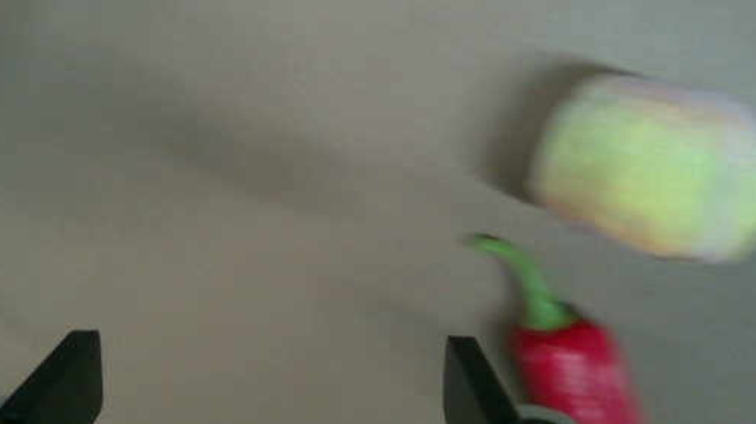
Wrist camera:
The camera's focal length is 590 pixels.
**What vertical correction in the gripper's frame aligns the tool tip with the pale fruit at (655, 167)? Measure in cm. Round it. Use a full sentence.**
For the arm to point straight at the pale fruit at (655, 167), its up/down shift in the tool frame is 5 cm up.

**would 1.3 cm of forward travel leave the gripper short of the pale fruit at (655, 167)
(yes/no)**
Yes

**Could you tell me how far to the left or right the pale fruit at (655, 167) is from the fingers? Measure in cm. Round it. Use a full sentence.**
In the left-right direction, the pale fruit at (655, 167) is displaced from the claw by 12 cm to the right.

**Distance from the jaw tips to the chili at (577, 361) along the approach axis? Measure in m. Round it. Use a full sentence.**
In the pointing direction, the distance still to close between the jaws and the chili at (577, 361) is 0.08 m.

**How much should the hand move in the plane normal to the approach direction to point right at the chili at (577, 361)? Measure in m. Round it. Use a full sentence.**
The sideways and vertical offset from the gripper's axis to the chili at (577, 361) is 0.12 m to the right and 0.04 m down.

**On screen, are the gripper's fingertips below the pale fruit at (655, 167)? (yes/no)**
Yes.

